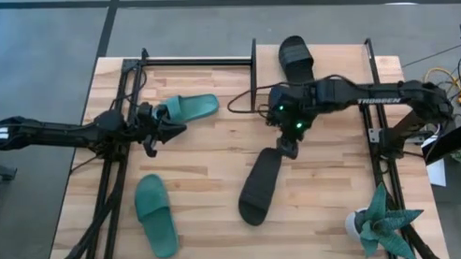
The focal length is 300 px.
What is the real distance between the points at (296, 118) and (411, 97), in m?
0.258
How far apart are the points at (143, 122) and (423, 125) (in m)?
0.738
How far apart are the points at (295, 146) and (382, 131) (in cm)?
33.8
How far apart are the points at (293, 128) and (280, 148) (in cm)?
7.1
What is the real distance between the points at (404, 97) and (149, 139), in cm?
61.9
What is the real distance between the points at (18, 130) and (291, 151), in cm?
73.8
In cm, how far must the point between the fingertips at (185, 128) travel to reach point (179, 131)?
2.0
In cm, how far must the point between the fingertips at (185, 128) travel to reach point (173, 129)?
3.5
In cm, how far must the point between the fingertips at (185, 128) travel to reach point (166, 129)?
5.4
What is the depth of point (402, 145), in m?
0.878
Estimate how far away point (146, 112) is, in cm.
81.2
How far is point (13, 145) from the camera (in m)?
0.788
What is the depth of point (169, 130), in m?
0.848
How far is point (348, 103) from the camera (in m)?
0.674
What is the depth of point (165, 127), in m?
0.846
